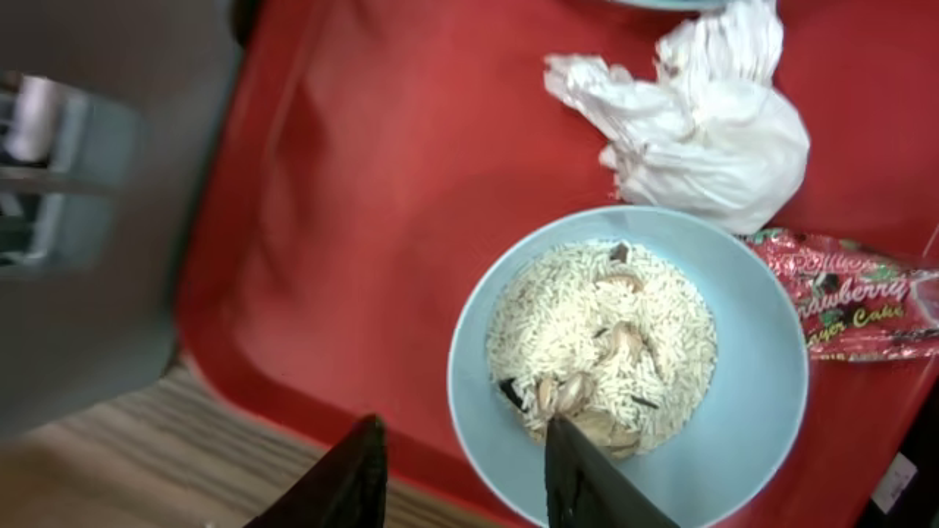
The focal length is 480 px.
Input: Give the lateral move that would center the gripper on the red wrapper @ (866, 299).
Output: Looks like 15.5 cm right.
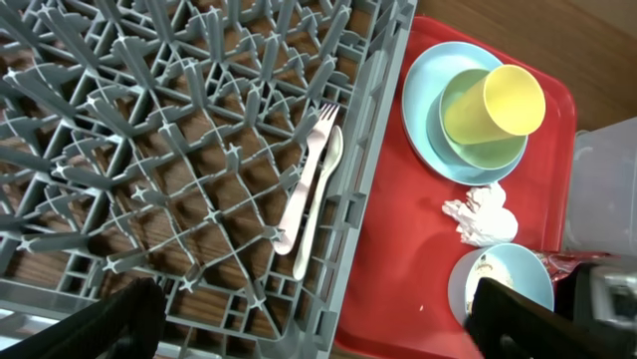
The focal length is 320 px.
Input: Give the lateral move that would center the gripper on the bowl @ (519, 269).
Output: Looks like 23.6 cm right.
